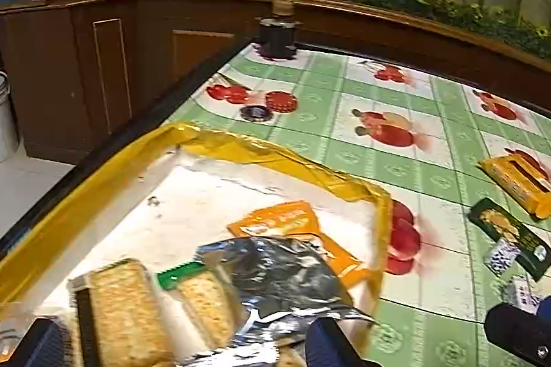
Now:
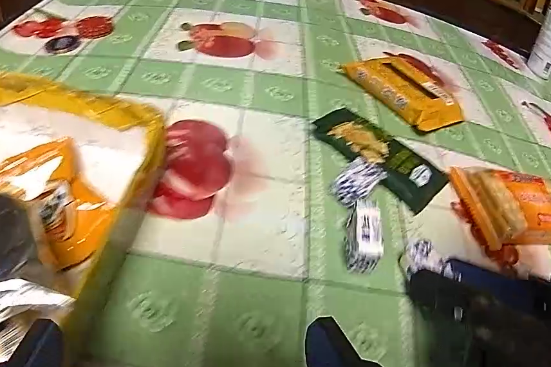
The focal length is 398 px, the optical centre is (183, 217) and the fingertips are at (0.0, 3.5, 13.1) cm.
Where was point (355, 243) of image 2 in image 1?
[516, 304]
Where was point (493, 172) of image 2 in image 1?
out of view
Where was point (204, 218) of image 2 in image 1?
[409, 275]
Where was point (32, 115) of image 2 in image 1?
[268, 176]
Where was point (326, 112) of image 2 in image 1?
[475, 200]
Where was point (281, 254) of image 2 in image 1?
[460, 304]
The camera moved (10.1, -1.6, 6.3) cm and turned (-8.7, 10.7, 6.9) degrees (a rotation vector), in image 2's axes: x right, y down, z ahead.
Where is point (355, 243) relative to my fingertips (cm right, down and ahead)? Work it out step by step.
Match in image 1: (516, 304)
Lens distortion: too large to triangulate
Depth by eye ≈ 18.7 cm
Right of the camera ≈ 8.7 cm
Down from the camera ≈ 1.3 cm
Offset = (right, down, depth) - fingertips = (8.7, 1.3, 18.7) - (0.0, 3.5, 13.1) = (8.7, -2.2, 5.6) cm
Between the fingers? no
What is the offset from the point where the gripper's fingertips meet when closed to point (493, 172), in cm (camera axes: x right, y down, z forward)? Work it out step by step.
Match in image 1: out of view, so can't triangulate
Depth by eye ≈ 20.9 cm
Right of the camera ≈ 21.2 cm
Down from the camera ≈ -3.1 cm
Offset = (right, down, depth) - fingertips = (21.2, -3.1, 20.9) - (0.0, 3.5, 13.1) = (21.2, -6.6, 7.8) cm
Between the fingers? no
